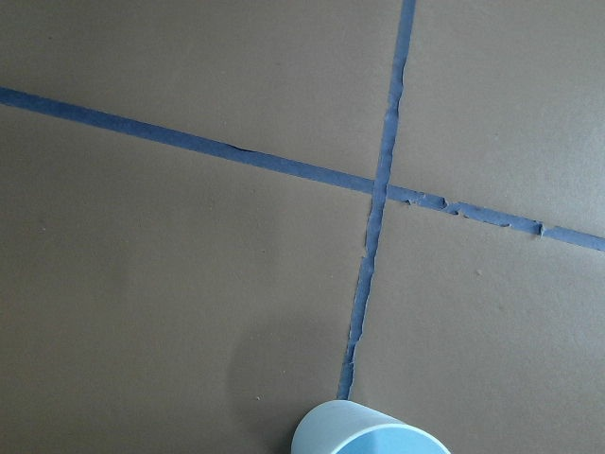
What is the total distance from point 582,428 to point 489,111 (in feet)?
0.778

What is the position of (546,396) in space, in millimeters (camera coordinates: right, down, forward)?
(171, 117, 308)

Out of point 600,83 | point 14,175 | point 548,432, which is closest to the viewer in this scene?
point 14,175

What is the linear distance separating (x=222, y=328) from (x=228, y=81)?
6.21 inches

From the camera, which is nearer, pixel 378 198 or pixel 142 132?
pixel 142 132

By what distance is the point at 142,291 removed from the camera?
0.263 metres

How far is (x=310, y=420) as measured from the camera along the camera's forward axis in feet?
0.841

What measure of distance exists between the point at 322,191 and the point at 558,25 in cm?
23.6

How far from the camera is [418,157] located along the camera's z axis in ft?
1.008

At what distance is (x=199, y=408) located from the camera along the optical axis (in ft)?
0.861

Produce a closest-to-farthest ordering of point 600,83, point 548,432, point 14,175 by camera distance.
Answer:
point 14,175
point 548,432
point 600,83

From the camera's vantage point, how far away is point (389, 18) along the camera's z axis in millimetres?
314

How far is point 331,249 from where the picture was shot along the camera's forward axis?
28.8cm

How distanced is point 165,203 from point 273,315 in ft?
0.315

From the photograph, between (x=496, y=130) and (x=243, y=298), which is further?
(x=496, y=130)

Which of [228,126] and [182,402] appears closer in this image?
[182,402]

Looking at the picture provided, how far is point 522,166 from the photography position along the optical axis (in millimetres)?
323

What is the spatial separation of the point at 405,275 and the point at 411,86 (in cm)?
13.4

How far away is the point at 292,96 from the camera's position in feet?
0.964

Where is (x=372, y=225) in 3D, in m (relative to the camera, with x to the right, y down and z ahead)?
(0.047, -0.003, 0.295)

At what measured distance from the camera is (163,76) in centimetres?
27.8

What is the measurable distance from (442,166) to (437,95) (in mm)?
53

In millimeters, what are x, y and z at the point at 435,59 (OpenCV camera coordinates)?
(96, -123, 318)
